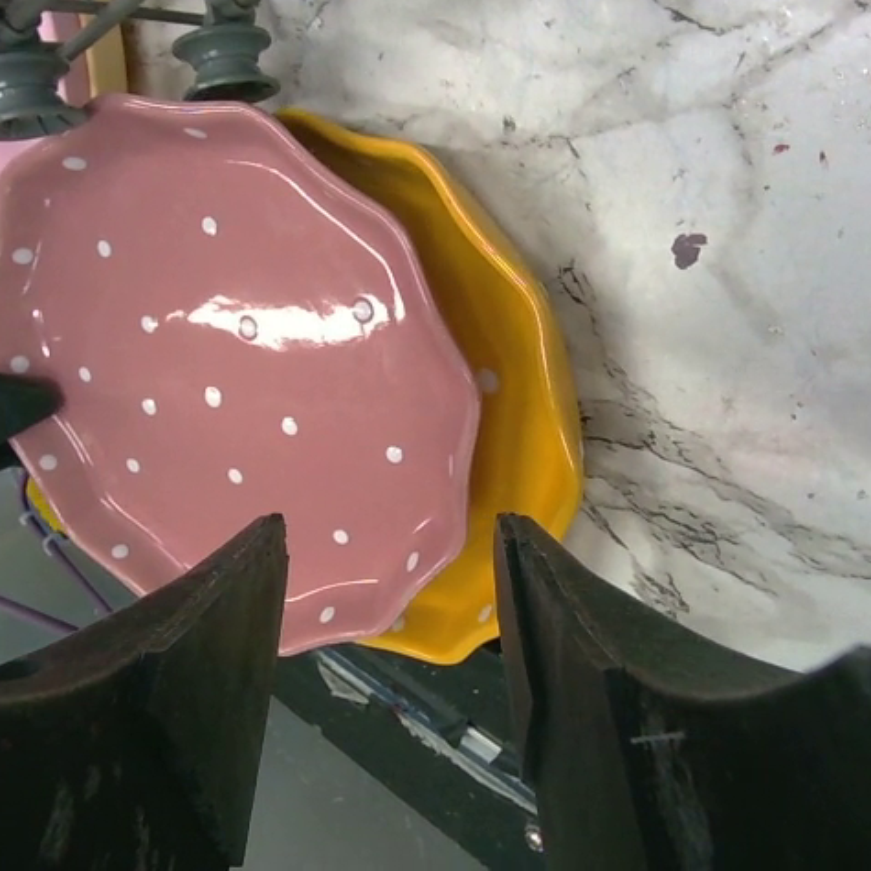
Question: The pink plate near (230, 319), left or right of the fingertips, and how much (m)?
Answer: left 0.060 meters

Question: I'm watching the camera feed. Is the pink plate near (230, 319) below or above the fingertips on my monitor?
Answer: above

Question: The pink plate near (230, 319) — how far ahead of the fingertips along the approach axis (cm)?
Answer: about 11.1 centimeters

